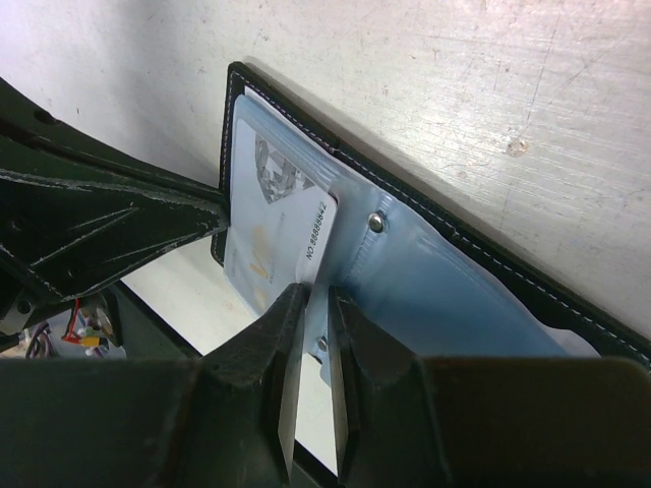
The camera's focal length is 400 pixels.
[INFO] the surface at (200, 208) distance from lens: 171 mm
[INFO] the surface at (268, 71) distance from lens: 142 mm
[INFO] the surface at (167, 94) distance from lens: 191 mm
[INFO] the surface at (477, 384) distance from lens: 33 mm
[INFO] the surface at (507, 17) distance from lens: 88 mm
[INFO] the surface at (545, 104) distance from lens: 89 mm
